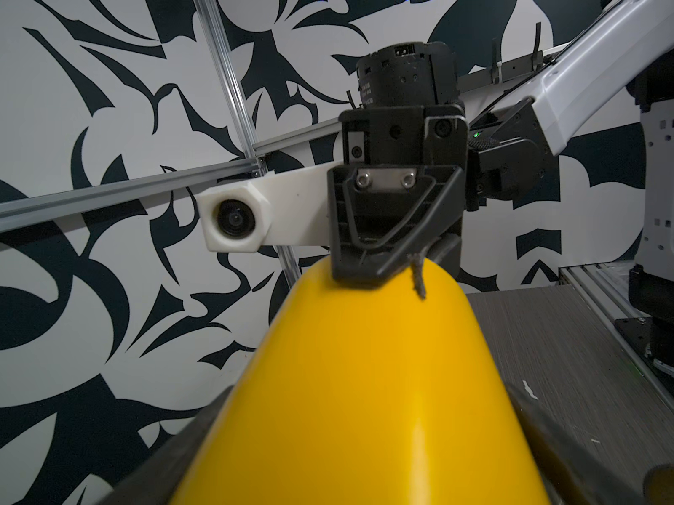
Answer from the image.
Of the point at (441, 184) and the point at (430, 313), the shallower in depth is the point at (430, 313).
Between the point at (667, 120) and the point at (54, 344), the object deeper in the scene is the point at (54, 344).
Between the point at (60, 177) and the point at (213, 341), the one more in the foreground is the point at (60, 177).
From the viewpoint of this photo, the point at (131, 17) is 577 millimeters away.
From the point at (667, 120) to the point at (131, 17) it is 863 millimeters.
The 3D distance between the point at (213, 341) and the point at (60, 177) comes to 385 millimeters.
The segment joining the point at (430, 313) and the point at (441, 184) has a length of 66 millimeters.
